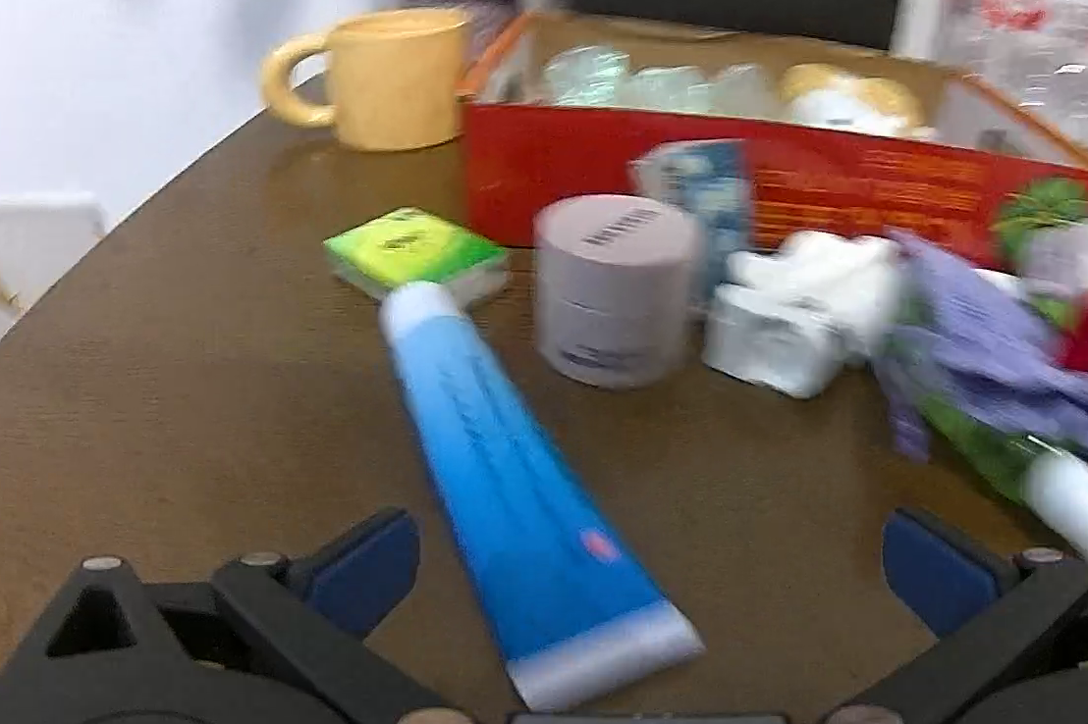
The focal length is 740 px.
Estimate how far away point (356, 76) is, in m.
0.394
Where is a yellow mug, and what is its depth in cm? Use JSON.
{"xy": [387, 90], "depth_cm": 40.1}
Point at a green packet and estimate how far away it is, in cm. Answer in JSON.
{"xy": [415, 252], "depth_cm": 27.9}
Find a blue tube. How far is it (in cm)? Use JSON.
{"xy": [522, 487], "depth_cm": 18.6}
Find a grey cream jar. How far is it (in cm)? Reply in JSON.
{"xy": [613, 300], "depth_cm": 23.4}
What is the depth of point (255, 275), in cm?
29.2
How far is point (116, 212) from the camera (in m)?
0.681
